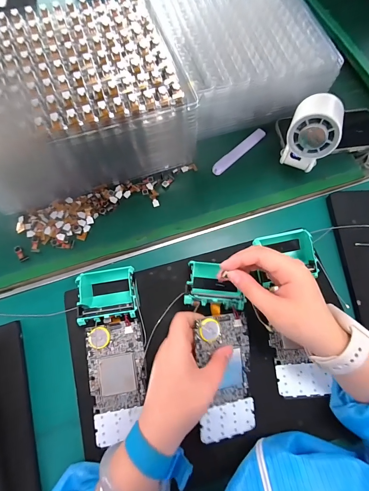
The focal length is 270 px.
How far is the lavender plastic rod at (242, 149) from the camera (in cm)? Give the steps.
Edges: (212, 173), (263, 130)
Actual size ≈ 10.2 cm
Size in the image = √((263 - 212)² + (173 - 130)²) = 67 px
Depth = focal length · actual size / size in the image = 270 · 10.2 / 67 = 41.1 cm
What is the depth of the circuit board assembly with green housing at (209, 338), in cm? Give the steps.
Edges: (210, 262), (231, 438)
Actual size ≈ 20.1 cm
Size in the image = √((231 - 210)² + (438 - 262)²) = 177 px
Depth = focal length · actual size / size in the image = 270 · 20.1 / 177 = 30.7 cm
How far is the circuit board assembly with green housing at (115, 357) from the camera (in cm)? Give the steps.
Edges: (95, 271), (123, 440)
Actual size ≈ 19.8 cm
Size in the image = √((123 - 95)² + (440 - 271)²) = 171 px
Depth = focal length · actual size / size in the image = 270 · 19.8 / 171 = 31.3 cm
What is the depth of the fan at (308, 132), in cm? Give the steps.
Edges: (331, 93), (303, 171)
Actual size ≈ 11.2 cm
Size in the image = √((331 - 303)² + (171 - 93)²) = 83 px
Depth = focal length · actual size / size in the image = 270 · 11.2 / 83 = 36.4 cm
